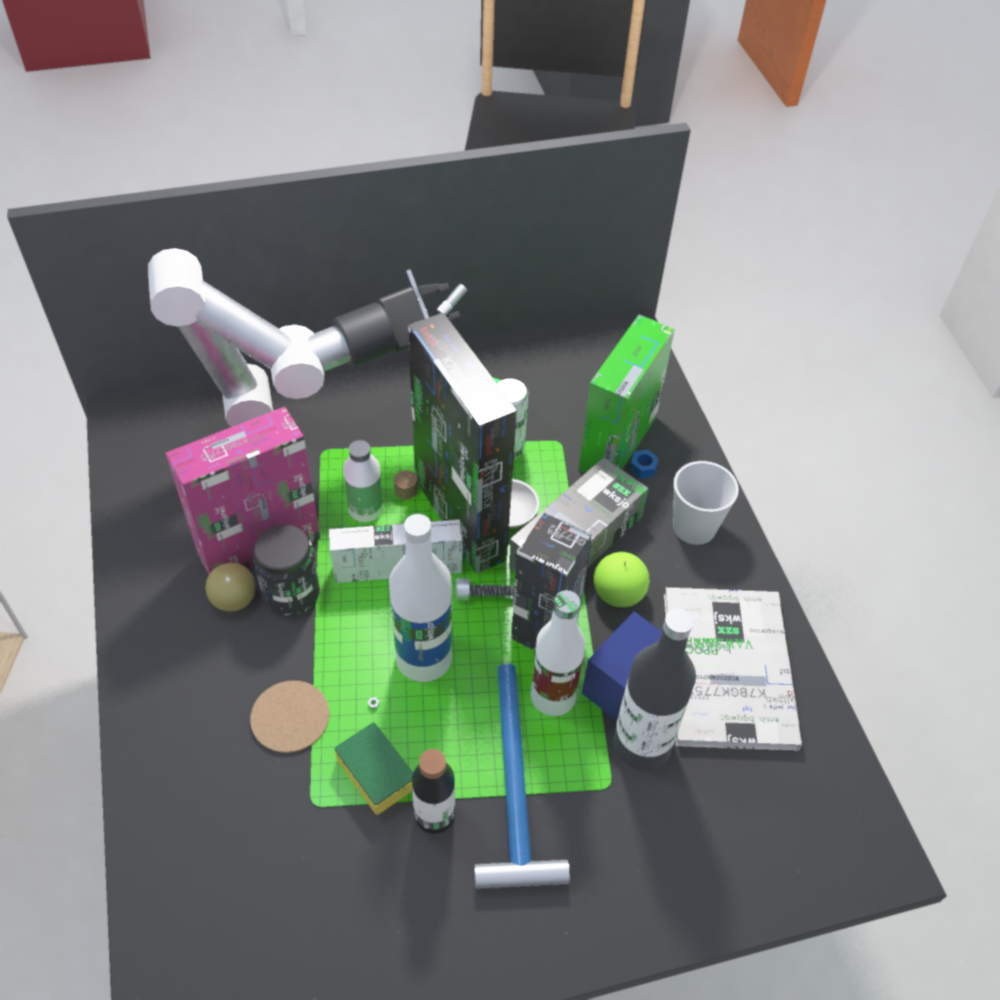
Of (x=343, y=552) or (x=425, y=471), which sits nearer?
(x=343, y=552)

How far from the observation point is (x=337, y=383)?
1803 millimetres

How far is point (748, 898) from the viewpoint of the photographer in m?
1.305

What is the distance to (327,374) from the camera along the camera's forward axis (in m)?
1.815

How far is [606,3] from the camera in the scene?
277.2 cm

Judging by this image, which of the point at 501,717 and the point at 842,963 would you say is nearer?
the point at 501,717

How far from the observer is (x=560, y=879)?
4.230 feet

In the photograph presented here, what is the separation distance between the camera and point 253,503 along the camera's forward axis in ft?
4.827

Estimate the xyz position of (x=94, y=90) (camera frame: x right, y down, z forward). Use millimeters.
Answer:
(-1391, -1404, 3758)

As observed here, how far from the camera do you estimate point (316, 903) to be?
4.219 feet

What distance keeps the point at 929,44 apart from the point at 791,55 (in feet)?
2.512

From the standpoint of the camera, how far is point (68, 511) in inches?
104.46

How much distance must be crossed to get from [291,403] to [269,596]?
0.403 metres

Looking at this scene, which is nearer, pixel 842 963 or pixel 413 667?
pixel 413 667

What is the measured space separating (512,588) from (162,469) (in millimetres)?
580

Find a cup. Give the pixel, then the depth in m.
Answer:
[703, 494], 1.633 m

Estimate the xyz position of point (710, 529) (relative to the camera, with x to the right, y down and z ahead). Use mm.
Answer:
(305, 43, 1588)

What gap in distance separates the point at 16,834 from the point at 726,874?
150.3cm
